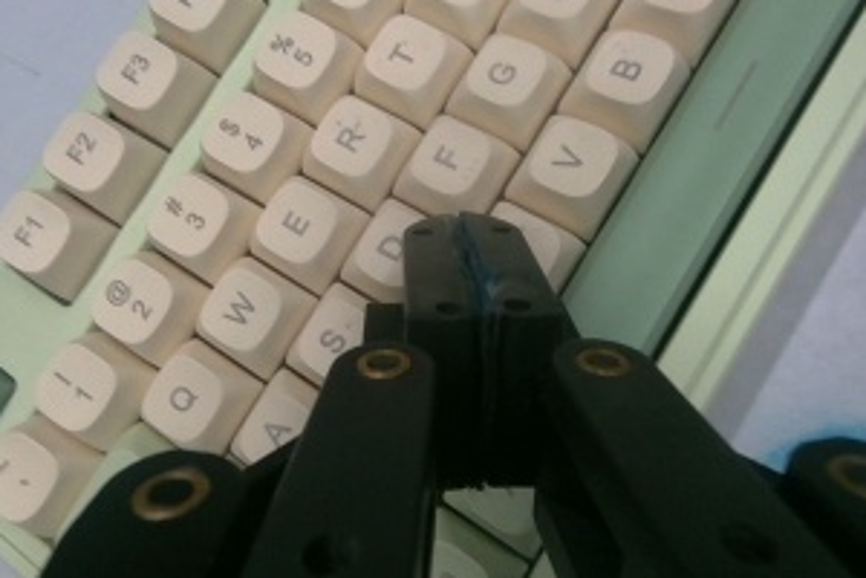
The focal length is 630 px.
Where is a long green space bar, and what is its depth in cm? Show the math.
Position in the image: (705, 148)
Endpoints: (673, 112), (762, 164)
Apparent size = √((762 − 673)² + (164 − 112)²) = 103 px
Physical size ≈ 2.2 cm
Distance = focal length × physical size / apparent size = 630 × 2.2 / 103 = 13.5 cm
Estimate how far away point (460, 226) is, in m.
0.124
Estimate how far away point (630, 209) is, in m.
0.134
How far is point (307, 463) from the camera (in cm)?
6.3
